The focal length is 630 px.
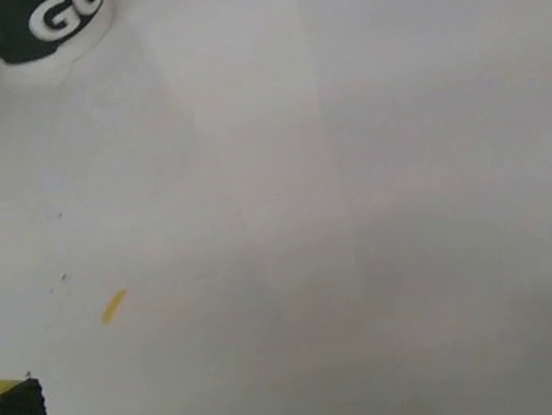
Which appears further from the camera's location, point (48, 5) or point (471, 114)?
point (48, 5)

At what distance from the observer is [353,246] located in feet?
0.644

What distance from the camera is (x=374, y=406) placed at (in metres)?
0.167

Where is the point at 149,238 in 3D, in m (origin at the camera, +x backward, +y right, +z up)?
(-0.216, -0.042, -0.010)

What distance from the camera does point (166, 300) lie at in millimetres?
200

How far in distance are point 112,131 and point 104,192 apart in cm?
3.0

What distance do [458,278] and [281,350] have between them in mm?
56

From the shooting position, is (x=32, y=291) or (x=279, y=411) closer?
(x=279, y=411)

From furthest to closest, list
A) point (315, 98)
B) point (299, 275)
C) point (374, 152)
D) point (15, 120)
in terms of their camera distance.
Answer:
1. point (15, 120)
2. point (315, 98)
3. point (374, 152)
4. point (299, 275)

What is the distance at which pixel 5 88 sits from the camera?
0.279m

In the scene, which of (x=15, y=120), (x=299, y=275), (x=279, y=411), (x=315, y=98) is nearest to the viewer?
(x=279, y=411)

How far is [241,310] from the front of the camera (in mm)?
192

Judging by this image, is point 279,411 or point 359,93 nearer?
point 279,411

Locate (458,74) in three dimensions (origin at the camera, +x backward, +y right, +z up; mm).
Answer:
(-229, 69, 50)

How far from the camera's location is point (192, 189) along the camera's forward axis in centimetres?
22.4

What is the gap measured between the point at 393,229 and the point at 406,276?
0.70 inches

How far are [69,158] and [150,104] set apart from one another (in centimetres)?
3.7

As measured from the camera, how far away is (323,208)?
0.207 m

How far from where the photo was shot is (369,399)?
16.8 cm

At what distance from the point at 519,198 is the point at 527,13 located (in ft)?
0.301

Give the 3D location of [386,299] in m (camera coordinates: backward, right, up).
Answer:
(-0.183, 0.033, -0.027)

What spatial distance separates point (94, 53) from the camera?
28.1 cm

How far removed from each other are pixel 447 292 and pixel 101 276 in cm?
11.1
